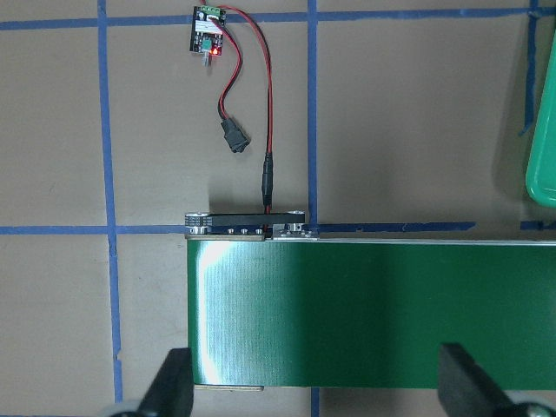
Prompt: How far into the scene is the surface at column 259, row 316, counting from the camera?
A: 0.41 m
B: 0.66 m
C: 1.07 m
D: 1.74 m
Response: A

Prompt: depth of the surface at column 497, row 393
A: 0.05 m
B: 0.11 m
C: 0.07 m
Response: B

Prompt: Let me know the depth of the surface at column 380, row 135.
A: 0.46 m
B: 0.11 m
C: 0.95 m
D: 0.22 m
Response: A

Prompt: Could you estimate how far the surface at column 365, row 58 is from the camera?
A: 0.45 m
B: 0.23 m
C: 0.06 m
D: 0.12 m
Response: A

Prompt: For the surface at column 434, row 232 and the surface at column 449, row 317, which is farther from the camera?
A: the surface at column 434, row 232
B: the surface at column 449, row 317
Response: A

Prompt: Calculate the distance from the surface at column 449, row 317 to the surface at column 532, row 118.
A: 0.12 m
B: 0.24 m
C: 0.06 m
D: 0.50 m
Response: B

